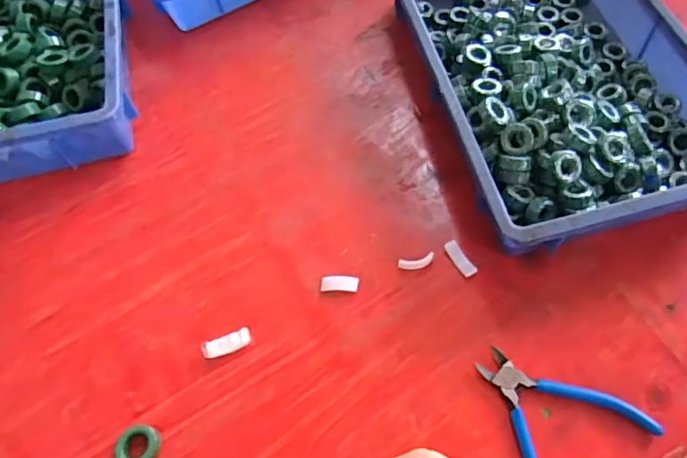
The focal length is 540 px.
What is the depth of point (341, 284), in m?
0.501
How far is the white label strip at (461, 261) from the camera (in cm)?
51.8
